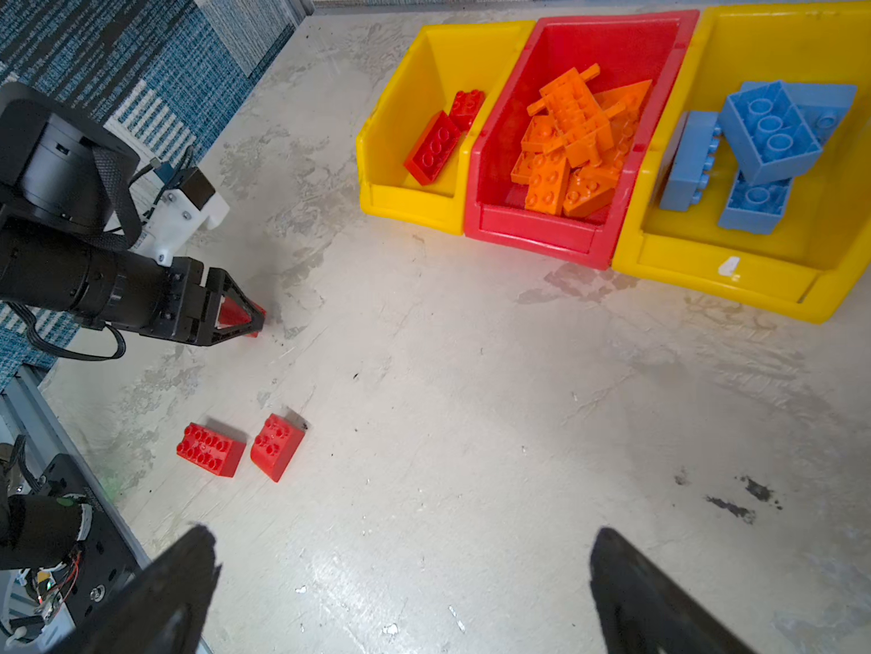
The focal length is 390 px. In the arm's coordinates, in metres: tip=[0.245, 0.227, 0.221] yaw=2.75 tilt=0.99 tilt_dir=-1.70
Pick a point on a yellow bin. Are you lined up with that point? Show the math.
Yellow bin: pixel (790, 272)
Going straight down, the gripper lands at: (506, 551)
Error right in the image ≈ 0.190 m
Error up in the image ≈ 0.136 m
Image right, in the arm's axes = (cos(yaw), sin(yaw)) = (cos(2.75), sin(2.75)) = (-0.924, 0.382)
Image up, in the arm's axes = (-sin(yaw), cos(yaw)) = (-0.382, -0.924)
Move = error right × image right + error up × image up = 0.190 × (-0.924, 0.382) + 0.136 × (-0.382, -0.924) = (-0.228, -0.053) m
Goal = tip + move = (0.245, 0.227) + (-0.228, -0.053) = (0.017, 0.174) m
Length of the move = √((-0.228)² + (-0.053)²) = 0.234 m
Lined up (within 0.02 m)? 0.234 ≥ 0.02, so no
